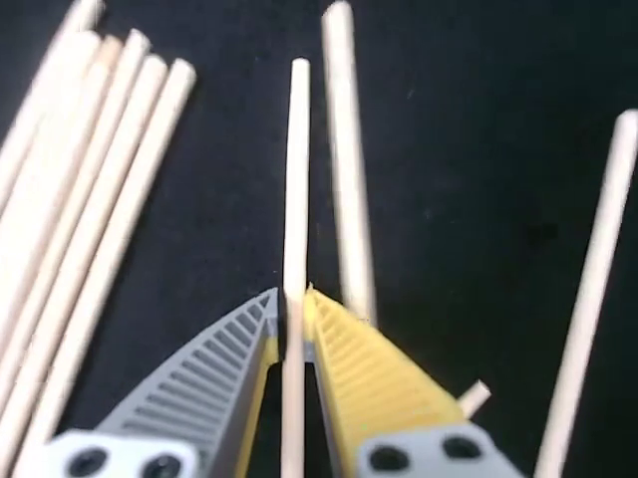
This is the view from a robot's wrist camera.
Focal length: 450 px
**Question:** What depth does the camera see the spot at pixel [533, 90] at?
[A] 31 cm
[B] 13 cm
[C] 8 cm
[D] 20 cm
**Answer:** [B]

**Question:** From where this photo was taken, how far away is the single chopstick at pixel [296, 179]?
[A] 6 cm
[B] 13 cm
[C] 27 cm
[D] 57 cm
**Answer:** [B]

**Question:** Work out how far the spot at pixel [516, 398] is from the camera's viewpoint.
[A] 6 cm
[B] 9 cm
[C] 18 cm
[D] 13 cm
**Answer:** [D]

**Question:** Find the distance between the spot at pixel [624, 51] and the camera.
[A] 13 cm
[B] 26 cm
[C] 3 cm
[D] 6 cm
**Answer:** [A]

